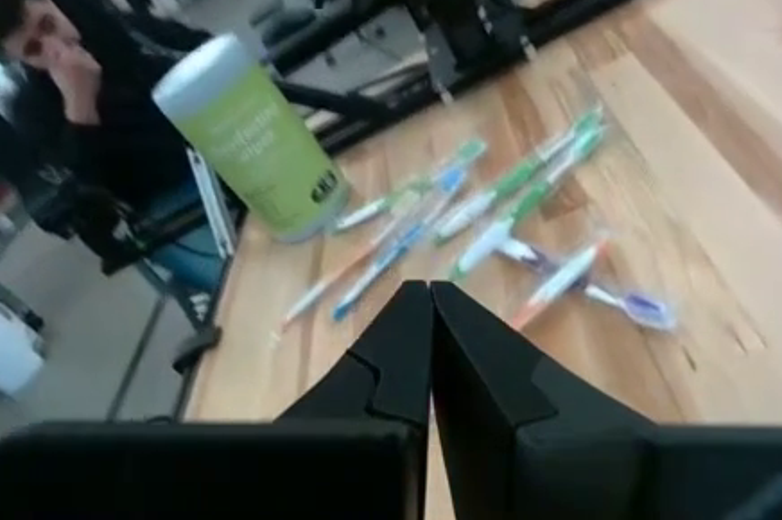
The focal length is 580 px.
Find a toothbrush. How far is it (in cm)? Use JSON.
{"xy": [470, 210], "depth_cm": 51.4}
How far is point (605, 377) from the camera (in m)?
0.34
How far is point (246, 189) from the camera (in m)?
0.62
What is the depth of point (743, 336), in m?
0.31
